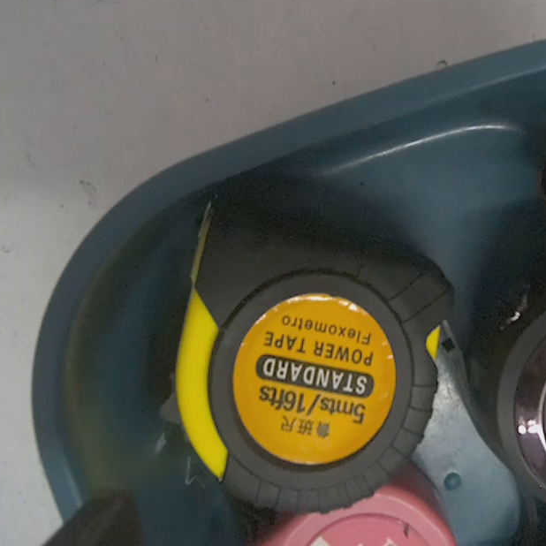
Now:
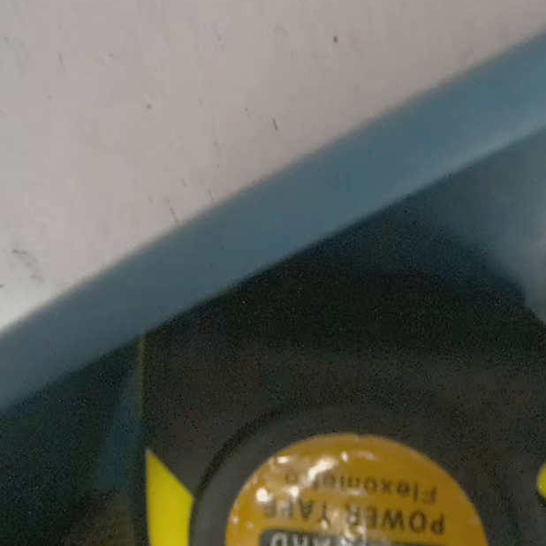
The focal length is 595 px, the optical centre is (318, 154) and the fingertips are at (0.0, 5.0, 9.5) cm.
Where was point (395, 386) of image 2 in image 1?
[354, 270]
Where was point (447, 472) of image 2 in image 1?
[378, 324]
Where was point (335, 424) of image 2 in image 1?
[317, 288]
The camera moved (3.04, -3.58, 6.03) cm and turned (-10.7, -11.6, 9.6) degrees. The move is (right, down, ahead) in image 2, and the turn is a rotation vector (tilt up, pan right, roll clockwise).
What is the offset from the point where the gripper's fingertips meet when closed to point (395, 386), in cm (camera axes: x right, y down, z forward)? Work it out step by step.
In image 1: (354, 270)
Lens distortion: small
Without the rotation = (354, 270) rotated by (10.7, 11.6, -9.6) degrees = (486, 142)
Disparity in y = 142 - 386 = -244 px
Pixels from centre = 142 - 154 = -12 px
Depth = (focal length · move down - pixels from centre · move ahead) / disparity = (595 · (-3.58) - (-12) · 6.03) / (-244) = (-2130.1 - (-72.36)) / (-244) = -2057.74 / (-244) = 8.4 cm
Right of the camera ≈ 1.1 cm
Down from the camera ≈ 3.1 cm
Offset = (right, down, depth) - fingertips = (1.1, 3.1, 8.4) - (0.0, 5.0, 9.5) = (1.1, -1.9, -1.1) cm
Between the fingers? no
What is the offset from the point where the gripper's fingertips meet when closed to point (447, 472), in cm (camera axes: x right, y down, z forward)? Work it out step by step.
In image 1: (378, 324)
Lens distortion: small
Without the rotation = (378, 324) rotated by (10.7, 11.6, -9.6) degrees = (519, 191)
Disparity in y = 191 - 472 = -281 px
Pixels from centre = 191 - 154 = 37 px
Depth = (focal length · move down - pixels from centre · move ahead) / disparity = (595 · (-3.58) - 37 · 6.03) / (-281) = (-2130.1 - 223.11) / (-281) = -2353.21 / (-281) = 8.4 cm
Right of the camera ≈ 1.8 cm
Down from the camera ≈ 4.2 cm
Offset = (right, down, depth) - fingertips = (1.8, 4.2, 8.4) - (0.0, 5.0, 9.5) = (1.8, -0.8, -1.1) cm
Between the fingers? maybe
